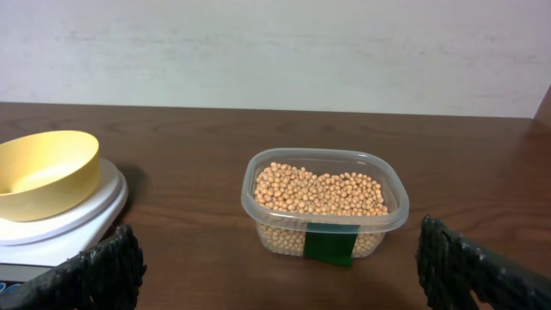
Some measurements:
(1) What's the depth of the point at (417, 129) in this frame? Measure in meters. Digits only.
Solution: 0.56
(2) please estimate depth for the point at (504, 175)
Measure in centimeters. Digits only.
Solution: 43
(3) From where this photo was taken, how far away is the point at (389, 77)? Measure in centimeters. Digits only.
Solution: 58
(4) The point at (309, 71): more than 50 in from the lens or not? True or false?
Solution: false
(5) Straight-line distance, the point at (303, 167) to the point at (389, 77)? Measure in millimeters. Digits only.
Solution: 366
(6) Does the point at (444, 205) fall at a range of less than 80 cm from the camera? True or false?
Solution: true
